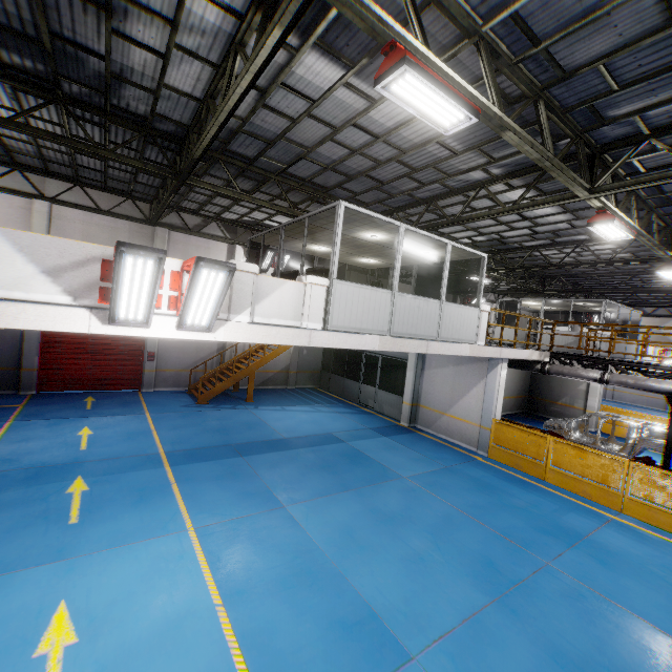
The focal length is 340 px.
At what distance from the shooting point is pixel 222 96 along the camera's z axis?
21.1ft

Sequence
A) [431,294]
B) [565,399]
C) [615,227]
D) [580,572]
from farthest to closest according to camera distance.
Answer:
[431,294] → [565,399] → [615,227] → [580,572]

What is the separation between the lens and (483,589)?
234 inches

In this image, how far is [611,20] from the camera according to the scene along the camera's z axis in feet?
15.9

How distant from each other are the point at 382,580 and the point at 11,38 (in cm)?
1237

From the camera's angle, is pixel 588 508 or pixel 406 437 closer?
pixel 588 508

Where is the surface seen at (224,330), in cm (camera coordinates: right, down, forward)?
(-215, -11, 647)

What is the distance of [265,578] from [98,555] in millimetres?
2878

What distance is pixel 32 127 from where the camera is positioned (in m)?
7.93

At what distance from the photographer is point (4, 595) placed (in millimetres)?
4793

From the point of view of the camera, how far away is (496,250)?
1764 centimetres

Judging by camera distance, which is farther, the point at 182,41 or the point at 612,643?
the point at 182,41

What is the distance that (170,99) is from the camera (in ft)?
25.9

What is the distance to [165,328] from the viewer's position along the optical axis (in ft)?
19.3

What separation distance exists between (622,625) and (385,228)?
916 centimetres

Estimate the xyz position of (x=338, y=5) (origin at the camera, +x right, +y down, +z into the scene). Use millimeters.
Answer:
(30, -3789, 3855)

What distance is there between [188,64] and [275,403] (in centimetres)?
1354

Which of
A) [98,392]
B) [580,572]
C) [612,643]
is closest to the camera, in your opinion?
[612,643]

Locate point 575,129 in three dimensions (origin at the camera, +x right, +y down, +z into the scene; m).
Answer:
(5.15, -4.43, 7.21)

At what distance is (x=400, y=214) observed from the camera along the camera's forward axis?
14047 mm

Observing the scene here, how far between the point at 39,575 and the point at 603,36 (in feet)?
39.3

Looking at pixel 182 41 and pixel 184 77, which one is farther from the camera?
pixel 184 77

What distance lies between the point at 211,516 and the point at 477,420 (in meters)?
10.2
